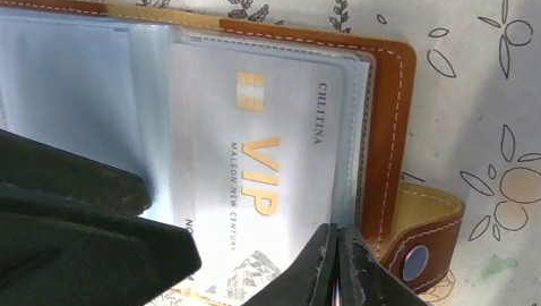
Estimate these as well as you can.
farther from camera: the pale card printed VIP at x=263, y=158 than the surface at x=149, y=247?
yes
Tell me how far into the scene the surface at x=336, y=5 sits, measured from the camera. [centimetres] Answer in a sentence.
Measured from the camera, the surface at x=336, y=5 is 13.7 centimetres away.
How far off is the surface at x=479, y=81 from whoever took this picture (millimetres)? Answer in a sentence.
In this image, the depth of the surface at x=479, y=81 is roughly 126 millimetres.
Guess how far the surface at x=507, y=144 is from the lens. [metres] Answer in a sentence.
The camera sees the surface at x=507, y=144 at a depth of 0.127 metres.
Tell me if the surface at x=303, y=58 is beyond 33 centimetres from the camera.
no
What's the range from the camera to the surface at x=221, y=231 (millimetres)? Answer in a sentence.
Measured from the camera, the surface at x=221, y=231 is 166 millimetres away.
